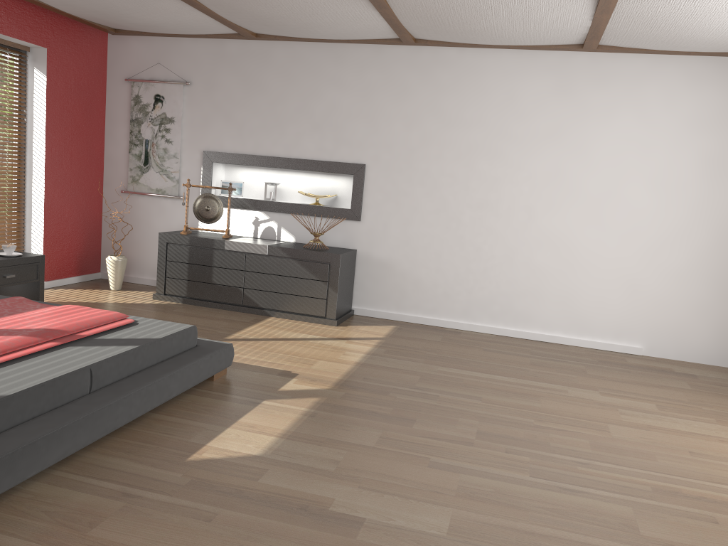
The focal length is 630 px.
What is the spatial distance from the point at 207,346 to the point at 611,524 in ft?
7.50

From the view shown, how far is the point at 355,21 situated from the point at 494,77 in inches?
54.2

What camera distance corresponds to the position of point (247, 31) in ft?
17.3

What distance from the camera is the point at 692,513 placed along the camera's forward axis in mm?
2547

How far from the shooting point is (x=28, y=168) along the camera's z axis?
18.4 feet

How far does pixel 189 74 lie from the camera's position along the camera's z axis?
235 inches

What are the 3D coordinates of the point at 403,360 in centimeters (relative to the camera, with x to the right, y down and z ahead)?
(28, 61, 443)

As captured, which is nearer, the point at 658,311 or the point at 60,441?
the point at 60,441

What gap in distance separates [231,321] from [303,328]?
1.93 feet

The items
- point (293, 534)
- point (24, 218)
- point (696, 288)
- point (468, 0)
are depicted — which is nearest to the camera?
point (293, 534)

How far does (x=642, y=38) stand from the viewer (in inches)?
169

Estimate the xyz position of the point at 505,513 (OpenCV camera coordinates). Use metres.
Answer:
(0.54, 0.92, 2.41)

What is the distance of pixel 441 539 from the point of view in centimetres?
219

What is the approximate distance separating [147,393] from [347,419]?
983 millimetres

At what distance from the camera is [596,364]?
4.79 m

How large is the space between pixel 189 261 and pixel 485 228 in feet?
8.55

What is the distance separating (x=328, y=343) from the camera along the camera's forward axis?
4.69m

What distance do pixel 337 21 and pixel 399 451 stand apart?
312 centimetres

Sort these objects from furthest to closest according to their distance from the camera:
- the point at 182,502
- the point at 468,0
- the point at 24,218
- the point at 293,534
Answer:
the point at 24,218, the point at 468,0, the point at 182,502, the point at 293,534

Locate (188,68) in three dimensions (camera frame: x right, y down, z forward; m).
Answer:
(-1.66, -1.93, 5.97)

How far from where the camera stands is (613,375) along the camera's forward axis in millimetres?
4534

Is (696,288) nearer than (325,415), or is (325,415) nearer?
(325,415)

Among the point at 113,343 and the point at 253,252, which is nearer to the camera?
the point at 113,343
